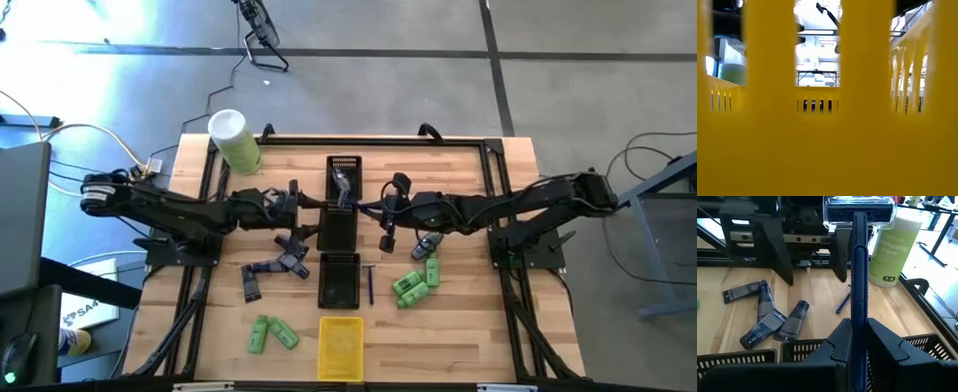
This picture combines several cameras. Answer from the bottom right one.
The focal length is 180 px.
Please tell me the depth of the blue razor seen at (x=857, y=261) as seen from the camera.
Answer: 10.0 cm.
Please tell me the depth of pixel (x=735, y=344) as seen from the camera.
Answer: 34.3 cm.
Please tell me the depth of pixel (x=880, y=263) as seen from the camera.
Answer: 50.5 cm.
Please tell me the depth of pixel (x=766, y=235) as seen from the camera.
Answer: 17.8 cm.
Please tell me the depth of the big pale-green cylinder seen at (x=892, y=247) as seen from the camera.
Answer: 46.3 cm.
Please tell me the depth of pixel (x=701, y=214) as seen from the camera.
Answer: 71.4 cm.
